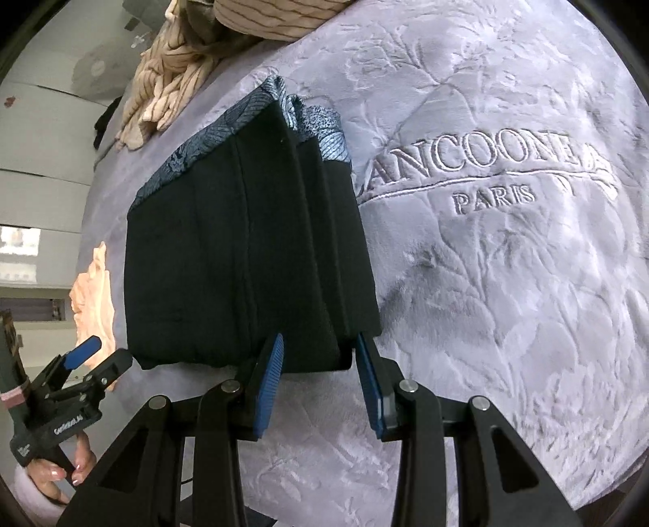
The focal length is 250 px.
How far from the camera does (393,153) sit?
16.0cm

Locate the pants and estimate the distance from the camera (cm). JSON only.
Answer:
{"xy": [227, 260], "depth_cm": 15.5}

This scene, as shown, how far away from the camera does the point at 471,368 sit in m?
0.114

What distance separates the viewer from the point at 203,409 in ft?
0.204

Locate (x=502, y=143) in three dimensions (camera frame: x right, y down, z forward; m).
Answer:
(0.123, -0.090, 0.118)

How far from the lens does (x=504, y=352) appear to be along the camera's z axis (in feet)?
0.352

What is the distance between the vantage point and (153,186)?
8.14 inches

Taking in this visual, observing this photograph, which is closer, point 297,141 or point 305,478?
point 297,141

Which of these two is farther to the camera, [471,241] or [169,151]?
[169,151]

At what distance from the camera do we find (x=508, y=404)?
100mm

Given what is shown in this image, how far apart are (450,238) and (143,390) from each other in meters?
0.477

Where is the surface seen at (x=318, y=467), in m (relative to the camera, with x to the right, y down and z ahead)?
(-0.001, 0.156, 0.163)

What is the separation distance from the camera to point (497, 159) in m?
0.121

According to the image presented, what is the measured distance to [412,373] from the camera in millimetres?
127

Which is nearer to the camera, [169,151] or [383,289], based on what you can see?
[383,289]

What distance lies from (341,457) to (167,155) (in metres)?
0.443

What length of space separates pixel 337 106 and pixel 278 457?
0.313 meters
